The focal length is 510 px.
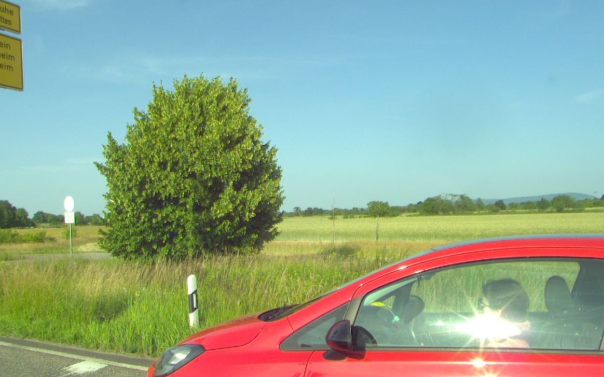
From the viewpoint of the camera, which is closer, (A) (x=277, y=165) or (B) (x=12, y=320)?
(B) (x=12, y=320)

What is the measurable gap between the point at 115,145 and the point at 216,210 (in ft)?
15.3

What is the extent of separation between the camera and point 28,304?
819 centimetres

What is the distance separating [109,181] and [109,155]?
103cm

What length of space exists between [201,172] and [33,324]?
992 cm

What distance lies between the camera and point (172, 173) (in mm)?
17084

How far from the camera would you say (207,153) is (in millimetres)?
17050

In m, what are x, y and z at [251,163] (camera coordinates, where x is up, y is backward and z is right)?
(0.89, -18.45, -1.87)

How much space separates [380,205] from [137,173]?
2744 cm

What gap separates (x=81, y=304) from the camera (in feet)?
25.5

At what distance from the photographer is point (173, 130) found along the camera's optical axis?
57.2 feet

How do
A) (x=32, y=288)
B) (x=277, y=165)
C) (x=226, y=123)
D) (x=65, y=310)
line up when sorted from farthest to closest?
(x=277, y=165)
(x=226, y=123)
(x=32, y=288)
(x=65, y=310)

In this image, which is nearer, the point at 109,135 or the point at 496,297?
the point at 496,297

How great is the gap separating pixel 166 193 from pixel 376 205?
26.8m

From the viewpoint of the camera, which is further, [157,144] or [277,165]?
[277,165]

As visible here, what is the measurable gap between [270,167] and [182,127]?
389cm

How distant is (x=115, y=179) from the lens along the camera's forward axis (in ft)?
56.5

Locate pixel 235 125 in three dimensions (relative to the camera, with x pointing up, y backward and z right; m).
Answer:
(2.13, -18.05, -2.38)

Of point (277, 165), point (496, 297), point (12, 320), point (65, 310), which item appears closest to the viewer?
point (496, 297)

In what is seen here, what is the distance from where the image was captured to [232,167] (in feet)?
56.7

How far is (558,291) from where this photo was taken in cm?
241

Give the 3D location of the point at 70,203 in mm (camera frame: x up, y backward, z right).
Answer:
(-542, -19635, -9403)

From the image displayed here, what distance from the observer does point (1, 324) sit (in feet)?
24.1
